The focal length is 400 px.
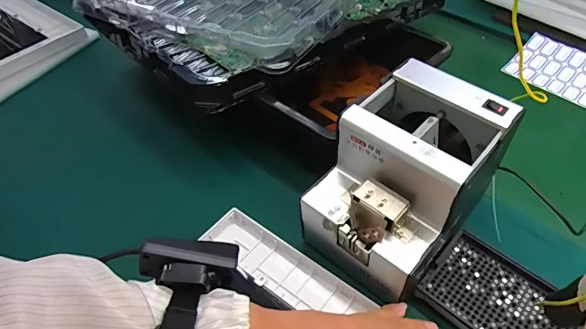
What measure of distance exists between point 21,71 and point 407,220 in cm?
71.0

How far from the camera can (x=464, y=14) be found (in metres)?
0.758

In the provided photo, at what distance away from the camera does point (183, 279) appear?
289mm

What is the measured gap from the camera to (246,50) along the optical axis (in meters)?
0.514

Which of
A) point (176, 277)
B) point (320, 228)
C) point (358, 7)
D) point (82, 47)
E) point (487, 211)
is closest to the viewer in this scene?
point (176, 277)

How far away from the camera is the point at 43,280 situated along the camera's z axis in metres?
0.261

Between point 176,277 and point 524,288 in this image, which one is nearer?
point 176,277

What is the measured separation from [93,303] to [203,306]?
0.067 metres

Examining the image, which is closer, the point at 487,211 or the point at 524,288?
the point at 524,288

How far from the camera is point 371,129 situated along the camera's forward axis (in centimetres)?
34.3

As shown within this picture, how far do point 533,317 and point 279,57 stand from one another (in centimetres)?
38.9

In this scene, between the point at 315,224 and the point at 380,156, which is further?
the point at 315,224

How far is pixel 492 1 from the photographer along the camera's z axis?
0.757 m

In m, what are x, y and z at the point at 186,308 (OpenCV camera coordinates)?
(-0.072, 0.100, 0.279)

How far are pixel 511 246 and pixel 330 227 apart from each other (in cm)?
20.7

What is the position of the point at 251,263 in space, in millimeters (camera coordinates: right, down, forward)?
(-42, 105, 421)

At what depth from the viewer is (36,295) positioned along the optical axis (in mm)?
254

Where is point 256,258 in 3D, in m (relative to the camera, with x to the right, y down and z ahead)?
(-0.037, 0.101, 0.424)

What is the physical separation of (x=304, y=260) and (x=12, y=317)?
237 mm

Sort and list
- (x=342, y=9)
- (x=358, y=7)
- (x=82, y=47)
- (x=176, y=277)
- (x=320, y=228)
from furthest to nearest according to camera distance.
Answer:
(x=82, y=47)
(x=358, y=7)
(x=342, y=9)
(x=320, y=228)
(x=176, y=277)

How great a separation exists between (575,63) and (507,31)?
15.8 centimetres

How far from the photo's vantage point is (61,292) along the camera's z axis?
25.9 centimetres

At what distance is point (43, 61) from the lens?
75.4cm
